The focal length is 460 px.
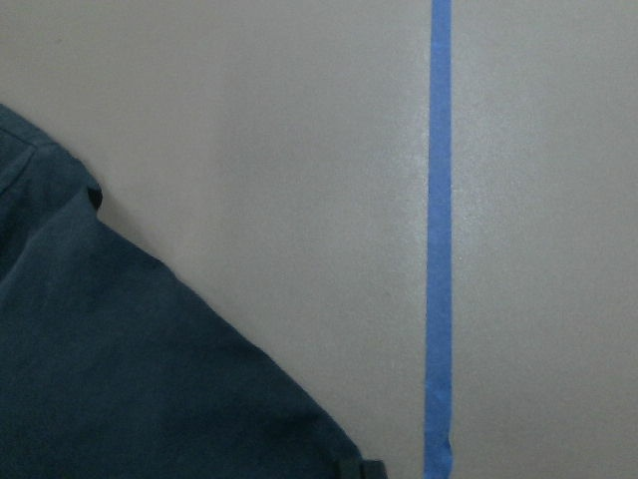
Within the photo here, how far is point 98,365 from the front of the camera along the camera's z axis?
0.183m

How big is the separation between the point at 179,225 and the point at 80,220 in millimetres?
44

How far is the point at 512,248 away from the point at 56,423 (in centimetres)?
19.2

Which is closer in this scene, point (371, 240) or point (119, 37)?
point (371, 240)

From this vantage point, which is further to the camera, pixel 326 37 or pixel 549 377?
pixel 326 37

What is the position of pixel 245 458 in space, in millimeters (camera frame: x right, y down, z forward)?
(-27, 80, 168)

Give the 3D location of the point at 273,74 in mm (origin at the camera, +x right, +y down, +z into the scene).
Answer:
(-24, -85, 239)

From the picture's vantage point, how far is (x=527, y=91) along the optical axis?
0.719 feet

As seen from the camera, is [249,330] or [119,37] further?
[119,37]

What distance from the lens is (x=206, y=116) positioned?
233mm

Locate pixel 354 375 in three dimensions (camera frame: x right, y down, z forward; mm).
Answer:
(13, 53, 178)

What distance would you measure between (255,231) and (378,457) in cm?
10.4

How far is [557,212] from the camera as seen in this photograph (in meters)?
0.195

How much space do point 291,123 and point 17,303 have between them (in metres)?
0.144

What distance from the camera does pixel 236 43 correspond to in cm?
25.0

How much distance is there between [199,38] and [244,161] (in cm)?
8.6

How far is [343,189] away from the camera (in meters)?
0.210

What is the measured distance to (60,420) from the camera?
0.175 meters

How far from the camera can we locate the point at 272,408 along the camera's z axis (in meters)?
0.173

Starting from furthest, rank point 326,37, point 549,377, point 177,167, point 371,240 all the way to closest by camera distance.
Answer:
point 326,37 → point 177,167 → point 371,240 → point 549,377

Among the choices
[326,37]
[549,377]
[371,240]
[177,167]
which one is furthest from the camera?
[326,37]

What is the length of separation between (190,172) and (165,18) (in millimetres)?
105

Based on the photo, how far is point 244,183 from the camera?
21.6 cm
